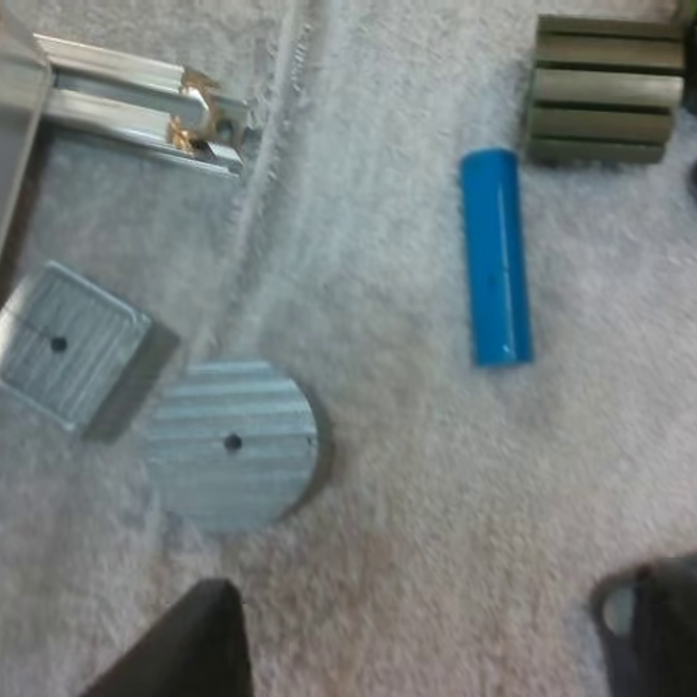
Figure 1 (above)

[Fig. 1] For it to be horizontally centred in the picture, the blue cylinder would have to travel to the left.
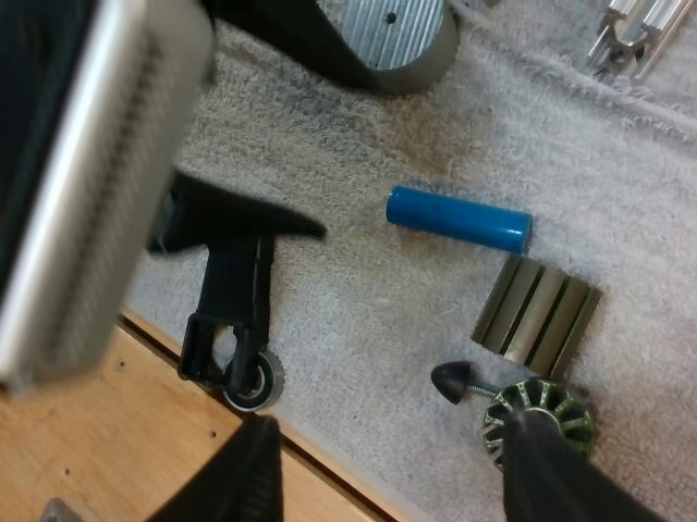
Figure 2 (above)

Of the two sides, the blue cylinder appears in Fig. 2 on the right.
